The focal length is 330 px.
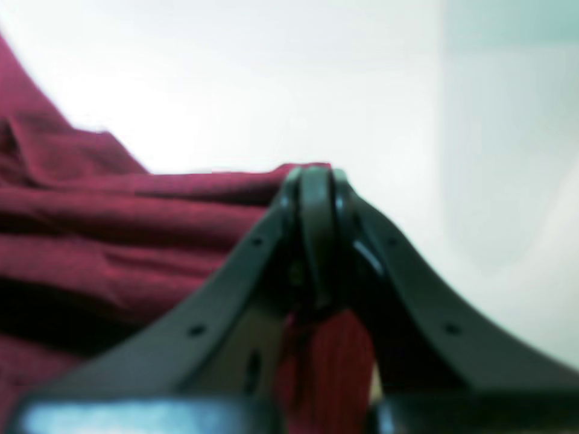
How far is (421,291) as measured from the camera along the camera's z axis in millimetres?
65

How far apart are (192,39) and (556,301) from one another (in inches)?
11.57

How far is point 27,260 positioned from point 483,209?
260mm

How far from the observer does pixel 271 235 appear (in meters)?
0.09

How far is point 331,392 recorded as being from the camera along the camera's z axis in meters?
0.16

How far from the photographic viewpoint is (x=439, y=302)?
61mm

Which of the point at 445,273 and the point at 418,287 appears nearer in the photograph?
the point at 418,287

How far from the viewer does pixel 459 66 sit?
0.24 metres

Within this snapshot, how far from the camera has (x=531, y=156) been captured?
0.22m

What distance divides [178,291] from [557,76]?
0.32 meters

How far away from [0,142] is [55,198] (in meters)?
0.05

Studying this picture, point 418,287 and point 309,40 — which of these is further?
point 309,40

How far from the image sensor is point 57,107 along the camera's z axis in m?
0.20

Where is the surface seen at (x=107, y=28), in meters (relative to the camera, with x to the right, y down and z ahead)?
(-0.113, -0.118, 0.221)

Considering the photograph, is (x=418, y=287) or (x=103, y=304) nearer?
(x=418, y=287)

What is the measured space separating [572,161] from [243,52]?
252 millimetres

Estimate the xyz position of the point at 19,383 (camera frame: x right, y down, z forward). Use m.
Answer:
(-0.127, 0.079, 0.170)

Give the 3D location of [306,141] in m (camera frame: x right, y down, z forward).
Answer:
(0.012, -0.049, 0.214)

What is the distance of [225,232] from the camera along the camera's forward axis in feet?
0.55

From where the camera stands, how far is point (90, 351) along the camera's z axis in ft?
0.57

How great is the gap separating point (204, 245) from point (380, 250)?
11.4cm
